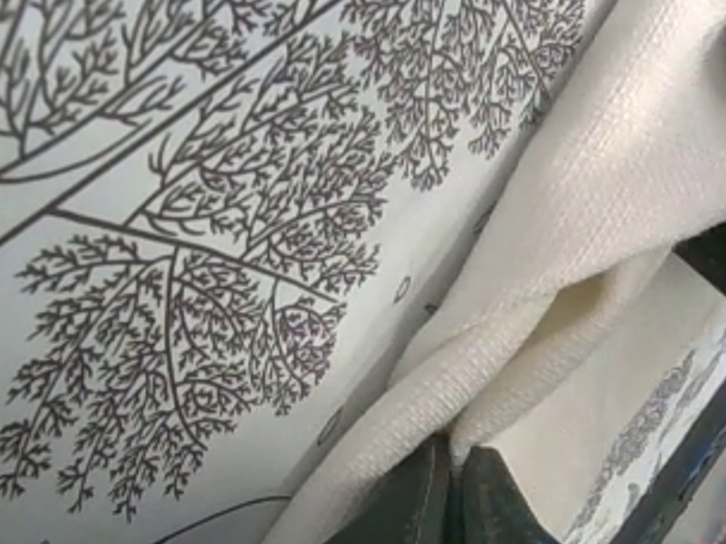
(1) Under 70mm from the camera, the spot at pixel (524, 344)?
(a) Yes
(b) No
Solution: (b)
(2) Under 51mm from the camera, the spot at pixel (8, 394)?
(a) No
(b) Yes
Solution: (a)
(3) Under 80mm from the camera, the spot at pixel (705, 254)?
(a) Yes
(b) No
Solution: (b)
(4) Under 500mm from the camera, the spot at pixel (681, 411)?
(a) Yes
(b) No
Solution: (a)
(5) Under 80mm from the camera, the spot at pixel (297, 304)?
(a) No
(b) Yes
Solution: (a)
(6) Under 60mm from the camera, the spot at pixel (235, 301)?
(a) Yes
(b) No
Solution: (b)
